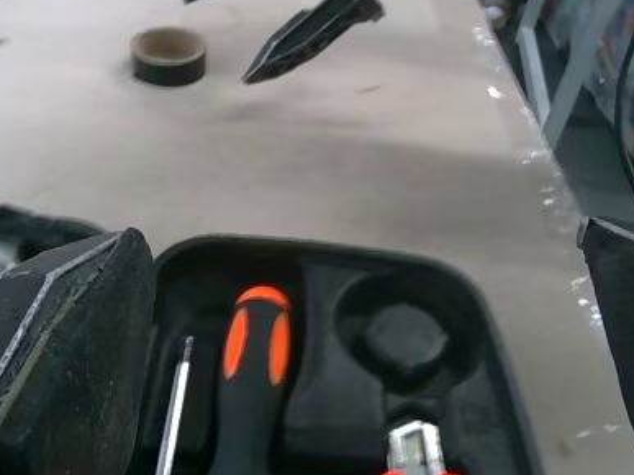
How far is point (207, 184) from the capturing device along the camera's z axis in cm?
31.8

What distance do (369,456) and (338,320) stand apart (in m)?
0.054

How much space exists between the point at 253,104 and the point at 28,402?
32.6 centimetres

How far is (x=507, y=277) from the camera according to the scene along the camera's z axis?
303mm

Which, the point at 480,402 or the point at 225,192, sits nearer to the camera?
the point at 480,402

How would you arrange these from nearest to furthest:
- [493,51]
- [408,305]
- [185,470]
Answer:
[185,470]
[408,305]
[493,51]

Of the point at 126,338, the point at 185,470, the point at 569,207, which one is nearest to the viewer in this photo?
the point at 126,338

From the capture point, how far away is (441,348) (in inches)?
9.93

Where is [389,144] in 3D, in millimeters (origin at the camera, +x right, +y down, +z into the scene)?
(40, -52, 363)

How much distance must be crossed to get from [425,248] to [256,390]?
12.3cm

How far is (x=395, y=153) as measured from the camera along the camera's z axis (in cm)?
35.9

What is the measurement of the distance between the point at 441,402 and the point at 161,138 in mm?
200

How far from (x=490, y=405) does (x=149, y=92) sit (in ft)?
0.830

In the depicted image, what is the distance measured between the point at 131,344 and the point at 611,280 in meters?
0.067

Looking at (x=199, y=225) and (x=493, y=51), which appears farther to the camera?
(x=493, y=51)

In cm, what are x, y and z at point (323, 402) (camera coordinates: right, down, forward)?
(0.2, 5.6, 22.3)

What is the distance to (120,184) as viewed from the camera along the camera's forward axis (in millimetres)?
309

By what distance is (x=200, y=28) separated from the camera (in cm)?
42.8

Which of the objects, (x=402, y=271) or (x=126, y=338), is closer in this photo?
(x=126, y=338)

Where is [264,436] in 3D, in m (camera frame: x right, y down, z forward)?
(-0.017, 0.064, 0.209)

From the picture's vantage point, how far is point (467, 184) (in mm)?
351

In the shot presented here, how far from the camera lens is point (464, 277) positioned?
0.268 metres

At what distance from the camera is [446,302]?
268 mm
